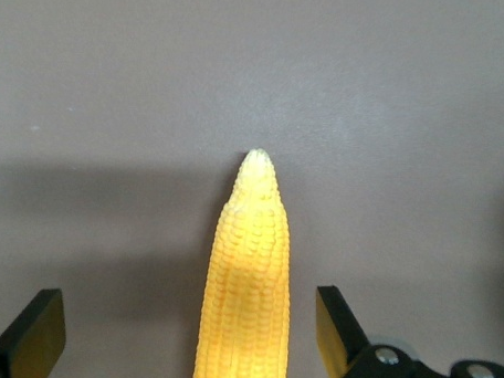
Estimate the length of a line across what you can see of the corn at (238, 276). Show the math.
Real size: about 4.0 cm
Edge pixels: (208, 274), (288, 280)
Size in the image = sqrt((288 - 208)^2 + (280 - 274)^2) = 80 px
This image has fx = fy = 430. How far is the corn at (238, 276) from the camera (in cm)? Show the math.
Distance = focal length * real size / size in the image = 430 * 4.0 / 80 = 21.5 cm
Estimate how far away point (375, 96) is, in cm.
25.1
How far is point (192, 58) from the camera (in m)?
0.250
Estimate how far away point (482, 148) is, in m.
0.251
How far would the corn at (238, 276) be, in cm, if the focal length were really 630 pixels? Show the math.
Distance = focal length * real size / size in the image = 630 * 4.0 / 80 = 31.5 cm
